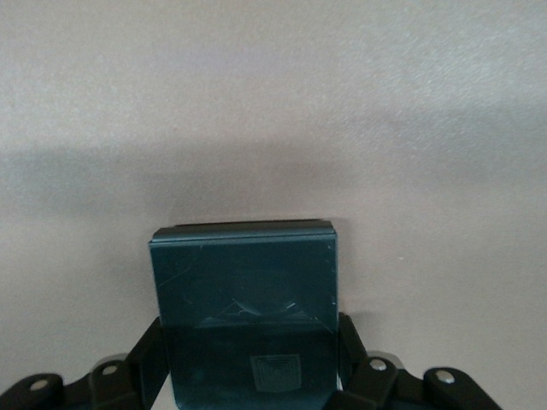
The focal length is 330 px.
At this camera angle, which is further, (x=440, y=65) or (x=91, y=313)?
(x=91, y=313)

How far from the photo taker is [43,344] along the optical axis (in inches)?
6.01

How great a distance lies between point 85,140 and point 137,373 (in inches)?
3.61

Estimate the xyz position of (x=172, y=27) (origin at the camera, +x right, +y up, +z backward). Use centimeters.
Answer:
(-3.9, 6.7, -12.2)

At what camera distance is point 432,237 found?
0.457 feet

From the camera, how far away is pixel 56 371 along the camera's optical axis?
0.156 meters

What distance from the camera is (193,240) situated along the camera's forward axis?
0.124 m

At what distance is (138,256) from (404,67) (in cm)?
13.3

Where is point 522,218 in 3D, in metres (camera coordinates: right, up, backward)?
(0.103, -0.005, -0.137)

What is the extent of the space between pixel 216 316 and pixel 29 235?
3.51 inches

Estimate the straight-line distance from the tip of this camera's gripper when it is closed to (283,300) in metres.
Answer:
0.045

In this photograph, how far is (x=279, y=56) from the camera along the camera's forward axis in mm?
124

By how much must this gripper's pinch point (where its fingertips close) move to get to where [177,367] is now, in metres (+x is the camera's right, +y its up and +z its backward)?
(-0.030, -0.007, 0.028)

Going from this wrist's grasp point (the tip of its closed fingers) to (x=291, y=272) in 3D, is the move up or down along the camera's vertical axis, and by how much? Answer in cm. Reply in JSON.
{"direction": "up", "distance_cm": 3.5}

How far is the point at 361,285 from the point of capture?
145mm

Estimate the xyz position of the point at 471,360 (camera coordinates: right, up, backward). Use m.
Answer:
(0.091, -0.072, -0.152)

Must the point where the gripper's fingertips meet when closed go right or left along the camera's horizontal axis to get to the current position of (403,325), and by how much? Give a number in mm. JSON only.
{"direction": "right", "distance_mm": 69}

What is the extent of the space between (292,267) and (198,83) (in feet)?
0.260

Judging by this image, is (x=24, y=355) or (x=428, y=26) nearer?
(x=428, y=26)

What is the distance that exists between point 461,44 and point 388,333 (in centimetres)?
12.3

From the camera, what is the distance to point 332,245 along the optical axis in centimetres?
12.4

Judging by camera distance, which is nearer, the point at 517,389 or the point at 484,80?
the point at 484,80

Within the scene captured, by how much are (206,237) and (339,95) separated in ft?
0.245

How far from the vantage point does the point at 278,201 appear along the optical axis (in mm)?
137

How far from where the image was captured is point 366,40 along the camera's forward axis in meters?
0.123
